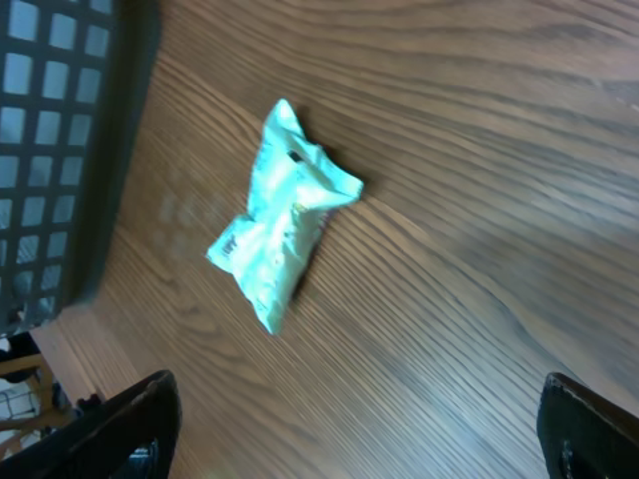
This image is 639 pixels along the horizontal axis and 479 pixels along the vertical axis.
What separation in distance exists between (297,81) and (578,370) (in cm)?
23.2

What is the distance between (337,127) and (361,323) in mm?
123

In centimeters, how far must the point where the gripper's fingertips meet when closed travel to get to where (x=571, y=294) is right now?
14.6

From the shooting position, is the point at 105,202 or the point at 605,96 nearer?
the point at 605,96

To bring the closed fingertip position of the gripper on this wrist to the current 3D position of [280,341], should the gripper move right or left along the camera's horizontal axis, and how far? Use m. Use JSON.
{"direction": "left", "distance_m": 0.035}

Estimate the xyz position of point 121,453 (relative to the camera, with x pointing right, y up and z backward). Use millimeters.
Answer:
(-33, -36, -76)

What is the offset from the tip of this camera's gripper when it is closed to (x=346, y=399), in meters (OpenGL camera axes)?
(0.010, -0.069, -0.184)

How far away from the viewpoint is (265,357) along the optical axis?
32.4 centimetres

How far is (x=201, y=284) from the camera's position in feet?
1.199

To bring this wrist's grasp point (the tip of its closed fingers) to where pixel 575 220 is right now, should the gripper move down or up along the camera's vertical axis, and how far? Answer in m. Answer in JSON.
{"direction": "up", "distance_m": 0.043}

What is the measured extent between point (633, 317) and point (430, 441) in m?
0.128

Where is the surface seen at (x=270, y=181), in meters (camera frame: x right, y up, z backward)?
(-0.027, 0.033, -0.252)

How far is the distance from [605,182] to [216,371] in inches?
12.16

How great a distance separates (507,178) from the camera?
205 mm

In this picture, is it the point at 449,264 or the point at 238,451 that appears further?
the point at 238,451

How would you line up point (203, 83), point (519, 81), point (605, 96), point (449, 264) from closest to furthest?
1. point (605, 96)
2. point (519, 81)
3. point (449, 264)
4. point (203, 83)

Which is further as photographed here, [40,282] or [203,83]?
[40,282]

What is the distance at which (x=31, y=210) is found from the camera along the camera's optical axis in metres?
0.370

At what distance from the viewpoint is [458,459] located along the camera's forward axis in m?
0.232

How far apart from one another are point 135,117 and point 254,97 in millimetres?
145

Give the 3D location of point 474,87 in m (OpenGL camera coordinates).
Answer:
(0.079, 0.077, -0.212)

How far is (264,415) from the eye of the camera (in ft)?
1.083

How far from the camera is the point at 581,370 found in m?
0.190

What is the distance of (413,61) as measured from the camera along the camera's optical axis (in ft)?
0.762

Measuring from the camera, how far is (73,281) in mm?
444

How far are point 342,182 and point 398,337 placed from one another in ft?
0.314

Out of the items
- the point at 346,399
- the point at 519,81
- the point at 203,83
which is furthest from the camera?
the point at 203,83
